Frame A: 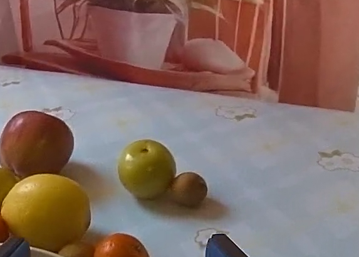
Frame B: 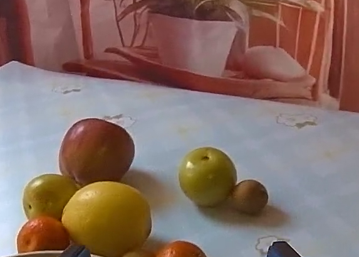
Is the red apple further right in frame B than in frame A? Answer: Yes
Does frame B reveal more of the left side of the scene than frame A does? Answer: Yes
